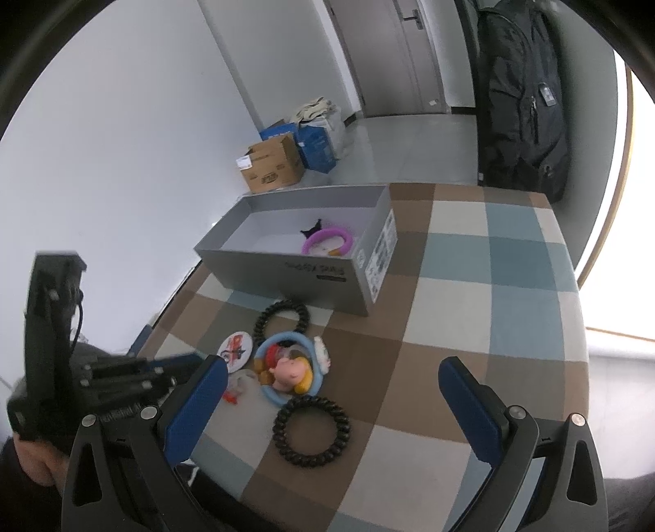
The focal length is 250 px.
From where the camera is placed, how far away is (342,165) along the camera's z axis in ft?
4.676

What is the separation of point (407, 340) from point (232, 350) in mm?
147

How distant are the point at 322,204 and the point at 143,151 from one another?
38.65 inches

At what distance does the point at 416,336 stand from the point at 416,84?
247.2cm

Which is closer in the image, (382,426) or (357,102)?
(382,426)

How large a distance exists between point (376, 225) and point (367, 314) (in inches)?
2.73

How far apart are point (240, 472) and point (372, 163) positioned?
1.497m

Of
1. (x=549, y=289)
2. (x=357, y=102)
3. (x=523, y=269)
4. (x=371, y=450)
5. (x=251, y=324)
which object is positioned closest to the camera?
(x=371, y=450)

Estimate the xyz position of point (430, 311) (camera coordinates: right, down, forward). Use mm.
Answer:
(73, 20, 182)

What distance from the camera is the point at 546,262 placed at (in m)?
0.167

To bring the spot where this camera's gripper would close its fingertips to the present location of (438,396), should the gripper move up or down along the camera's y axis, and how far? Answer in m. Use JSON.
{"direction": "down", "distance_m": 0.034}

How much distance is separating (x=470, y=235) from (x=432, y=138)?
162.6 centimetres

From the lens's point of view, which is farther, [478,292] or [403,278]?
[403,278]

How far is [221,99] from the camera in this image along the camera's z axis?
912mm

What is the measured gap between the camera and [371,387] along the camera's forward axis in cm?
15.7

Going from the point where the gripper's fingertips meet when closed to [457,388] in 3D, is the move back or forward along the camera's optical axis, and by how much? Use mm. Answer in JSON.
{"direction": "back", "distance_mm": 45}

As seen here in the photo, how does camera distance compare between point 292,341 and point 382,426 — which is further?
point 292,341

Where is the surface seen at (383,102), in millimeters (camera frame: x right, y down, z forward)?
(479, -1760, 1946)

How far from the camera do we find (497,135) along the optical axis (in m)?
0.321

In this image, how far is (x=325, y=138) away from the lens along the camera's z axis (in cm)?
129.3

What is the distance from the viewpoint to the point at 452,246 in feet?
0.714

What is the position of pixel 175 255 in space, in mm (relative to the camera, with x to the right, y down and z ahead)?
(-690, -126, 935)

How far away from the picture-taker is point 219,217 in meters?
1.101

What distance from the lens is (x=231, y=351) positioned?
0.668 feet

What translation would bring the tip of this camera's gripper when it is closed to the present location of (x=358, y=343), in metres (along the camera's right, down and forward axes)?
(0.017, 0.007, 0.054)

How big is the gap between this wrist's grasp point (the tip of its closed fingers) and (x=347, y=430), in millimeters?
54

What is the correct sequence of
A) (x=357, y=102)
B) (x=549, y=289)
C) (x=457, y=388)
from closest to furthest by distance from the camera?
(x=457, y=388)
(x=549, y=289)
(x=357, y=102)
